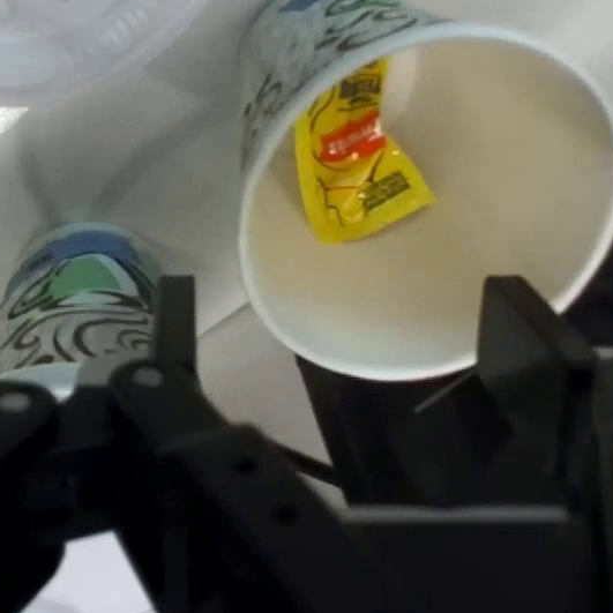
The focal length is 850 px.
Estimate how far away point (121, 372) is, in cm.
12.4
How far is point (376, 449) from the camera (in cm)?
24.3
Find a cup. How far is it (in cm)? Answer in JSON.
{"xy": [494, 112], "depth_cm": 23.8}
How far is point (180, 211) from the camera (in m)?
0.31
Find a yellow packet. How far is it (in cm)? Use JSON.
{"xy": [361, 181], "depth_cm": 25.6}
